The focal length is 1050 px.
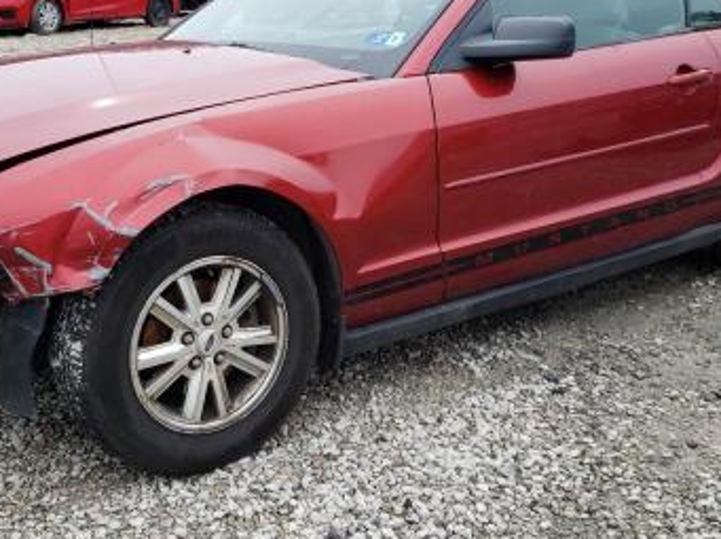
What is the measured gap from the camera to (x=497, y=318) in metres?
4.10

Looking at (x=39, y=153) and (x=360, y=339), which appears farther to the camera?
(x=360, y=339)

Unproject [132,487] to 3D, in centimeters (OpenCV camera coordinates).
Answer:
(-62, 59, 286)

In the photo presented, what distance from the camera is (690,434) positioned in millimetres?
3255

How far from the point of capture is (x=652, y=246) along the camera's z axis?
13.3ft

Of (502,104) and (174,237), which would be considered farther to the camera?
(502,104)

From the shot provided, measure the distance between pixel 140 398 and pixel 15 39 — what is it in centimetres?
1285

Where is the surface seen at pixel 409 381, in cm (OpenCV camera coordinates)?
(16, 37, 355)

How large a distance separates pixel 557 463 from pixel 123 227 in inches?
55.5

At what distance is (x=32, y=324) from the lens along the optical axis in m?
2.61

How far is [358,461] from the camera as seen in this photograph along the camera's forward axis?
304 cm

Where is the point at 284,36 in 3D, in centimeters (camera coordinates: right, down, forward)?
(-26, -81, 360)

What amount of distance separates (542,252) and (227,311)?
4.10 ft

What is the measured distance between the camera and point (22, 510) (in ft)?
9.04

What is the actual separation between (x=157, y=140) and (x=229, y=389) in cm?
76

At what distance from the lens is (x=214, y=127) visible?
9.26 ft

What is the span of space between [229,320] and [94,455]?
593 millimetres

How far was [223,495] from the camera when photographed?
112 inches

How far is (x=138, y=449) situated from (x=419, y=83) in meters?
1.37

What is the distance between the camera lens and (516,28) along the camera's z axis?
3.21m

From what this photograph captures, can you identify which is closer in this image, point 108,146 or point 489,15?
point 108,146
